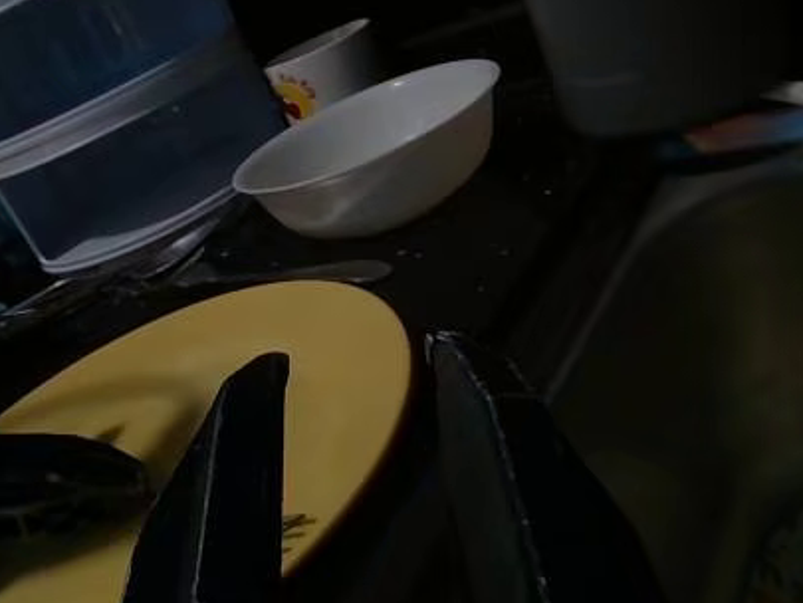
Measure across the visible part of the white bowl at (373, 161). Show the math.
Physical size: about 12.5 cm
Opposite edges: (272, 216), (491, 99)
Size in the image = sqrt((491 - 272)^2 + (216 - 99)^2) = 248 px
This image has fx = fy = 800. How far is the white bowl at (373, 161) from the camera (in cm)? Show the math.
Depth = focal length * physical size / size in the image = 800 * 12.5 / 248 = 40.3 cm
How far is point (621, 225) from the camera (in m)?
0.367
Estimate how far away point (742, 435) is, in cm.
38.6
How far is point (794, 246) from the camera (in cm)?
36.2
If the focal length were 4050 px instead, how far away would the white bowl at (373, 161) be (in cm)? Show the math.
Depth = focal length * physical size / size in the image = 4050 * 12.5 / 248 = 204.1 cm
